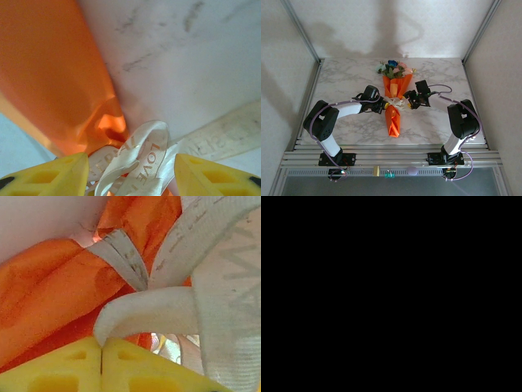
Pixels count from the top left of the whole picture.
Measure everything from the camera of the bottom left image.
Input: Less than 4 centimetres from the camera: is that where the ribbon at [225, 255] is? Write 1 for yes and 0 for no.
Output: 0
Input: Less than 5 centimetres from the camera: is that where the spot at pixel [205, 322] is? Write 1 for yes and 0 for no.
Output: 0
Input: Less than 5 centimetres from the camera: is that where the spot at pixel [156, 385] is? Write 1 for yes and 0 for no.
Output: 0
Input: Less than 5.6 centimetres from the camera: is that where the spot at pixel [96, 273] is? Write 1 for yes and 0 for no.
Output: 0
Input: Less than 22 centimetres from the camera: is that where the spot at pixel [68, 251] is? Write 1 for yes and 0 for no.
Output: 1
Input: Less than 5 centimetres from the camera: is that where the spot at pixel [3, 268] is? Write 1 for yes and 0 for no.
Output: 0
